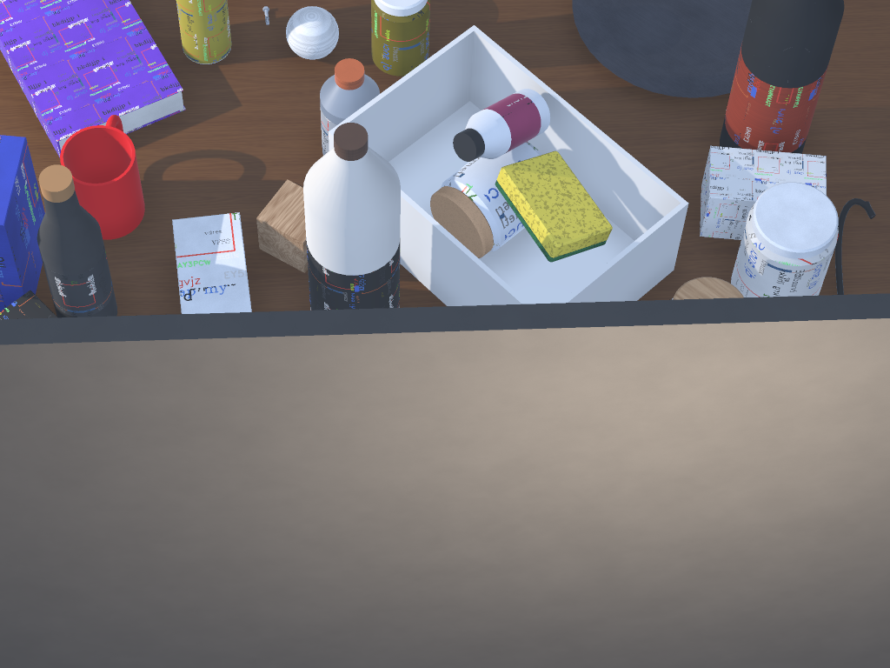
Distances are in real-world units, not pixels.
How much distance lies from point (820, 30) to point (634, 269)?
28.9 cm

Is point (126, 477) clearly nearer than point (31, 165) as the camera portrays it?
Yes

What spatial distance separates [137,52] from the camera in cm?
217.5

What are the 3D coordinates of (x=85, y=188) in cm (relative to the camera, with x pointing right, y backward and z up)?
(-35.4, -201.6, 14.3)

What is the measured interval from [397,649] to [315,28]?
0.690 meters

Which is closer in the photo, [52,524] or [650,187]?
[52,524]

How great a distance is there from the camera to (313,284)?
1.949 meters

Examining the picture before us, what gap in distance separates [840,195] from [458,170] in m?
0.400

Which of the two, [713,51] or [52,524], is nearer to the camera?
[52,524]

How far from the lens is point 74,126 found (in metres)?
2.123

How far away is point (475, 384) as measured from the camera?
145.3 cm

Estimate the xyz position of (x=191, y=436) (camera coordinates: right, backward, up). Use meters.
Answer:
(-0.185, -1.497, -0.075)

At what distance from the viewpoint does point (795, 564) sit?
174.9 cm

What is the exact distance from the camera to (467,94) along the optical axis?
2176mm

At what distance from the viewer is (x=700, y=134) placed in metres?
2.180

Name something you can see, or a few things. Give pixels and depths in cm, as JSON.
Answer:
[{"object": "bottle", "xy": [353, 226], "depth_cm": 182.6}, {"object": "block", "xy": [285, 226], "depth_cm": 203.9}]

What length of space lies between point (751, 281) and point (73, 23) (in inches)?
30.49

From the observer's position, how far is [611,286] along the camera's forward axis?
1985mm
